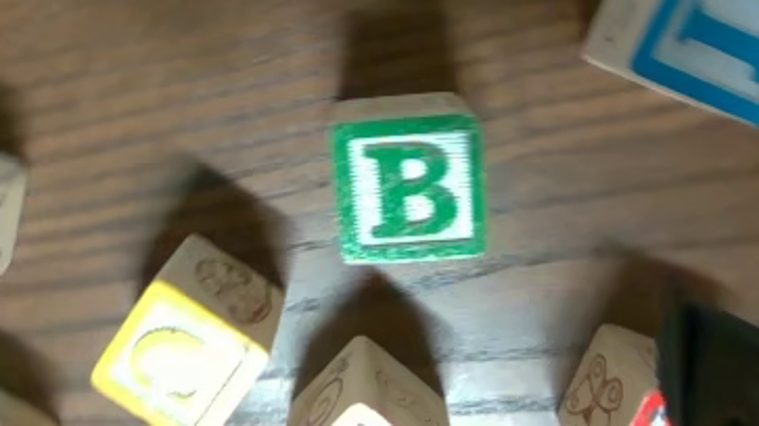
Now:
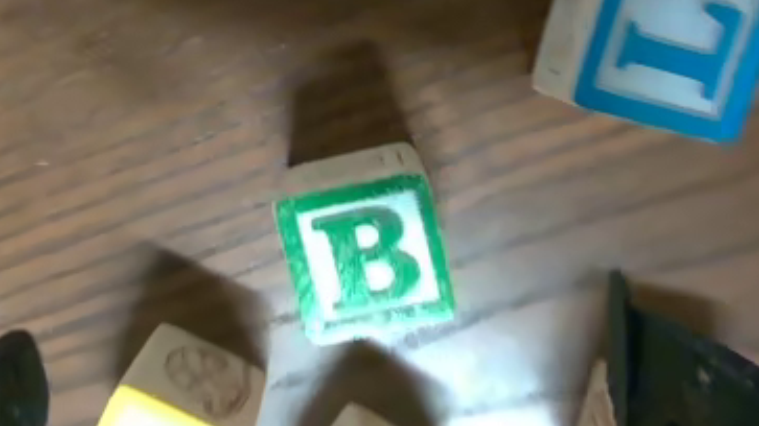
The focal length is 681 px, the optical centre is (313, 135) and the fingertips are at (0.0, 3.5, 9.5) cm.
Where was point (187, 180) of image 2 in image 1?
[237, 100]
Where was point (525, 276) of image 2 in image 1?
[546, 236]
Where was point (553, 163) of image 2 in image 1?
[589, 133]
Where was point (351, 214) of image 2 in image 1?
[402, 146]
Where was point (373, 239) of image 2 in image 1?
[418, 172]
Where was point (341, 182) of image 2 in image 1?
[396, 115]
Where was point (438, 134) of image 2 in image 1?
[485, 89]
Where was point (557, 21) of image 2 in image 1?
out of view
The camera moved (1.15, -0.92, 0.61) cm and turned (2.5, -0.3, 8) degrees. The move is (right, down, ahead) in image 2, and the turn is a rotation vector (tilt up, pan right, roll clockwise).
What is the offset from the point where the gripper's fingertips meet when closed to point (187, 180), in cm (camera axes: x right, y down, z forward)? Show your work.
In image 1: (237, 100)
Lens distortion: small
Without the rotation = (237, 100) rotated by (-2.5, 0.3, -8) degrees = (239, 140)
Disparity in x = 239 - 187 = 52 px
Pixels from centre = 239 - 313 = -74 px
Depth = (focal length * move right - pixels from centre * move ahead) / disparity = (681 * 1.15 - (-74) * 0.61) / 52 = (783.15 - (-45.14)) / 52 = 828.29 / 52 = 15.9 cm
Right of the camera = (x - centre x) * depth / focal length = (187 - 313) * 15.9 / 681 = -2.9 cm
Down from the camera = (y - centre y) * depth / focal length = (180 - 135) * 15.9 / 681 = 1.1 cm
From the fingertips = (right, down, depth) - fingertips = (-2.9, 1.1, 15.9) - (0.0, 3.5, 9.5) = (-2.9, -2.4, 6.4) cm
Between the fingers? no
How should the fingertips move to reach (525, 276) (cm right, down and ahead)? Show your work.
In image 1: (546, 236)
Lens distortion: small
Without the rotation = (546, 236) rotated by (-2.5, 0.3, -8) degrees = (565, 233)
Disparity in y = 233 - 276 = -43 px
Pixels from centre = 233 - 135 = 98 px
Depth = (focal length * move down - pixels from centre * move ahead) / disparity = (681 * (-0.92) - 98 * 0.61) / (-43) = (-626.52 - 59.78) / (-43) = -686.3 / (-43) = 16.0 cm
Right of the camera = (x - centre x) * depth / focal length = (525 - 313) * 16.0 / 681 = 5.0 cm
Down from the camera = (y - centre y) * depth / focal length = (276 - 135) * 16.0 / 681 = 3.3 cm
From the fingertips = (right, down, depth) - fingertips = (5.0, 3.3, 16.0) - (0.0, 3.5, 9.5) = (5.0, -0.2, 6.5) cm
Between the fingers? no
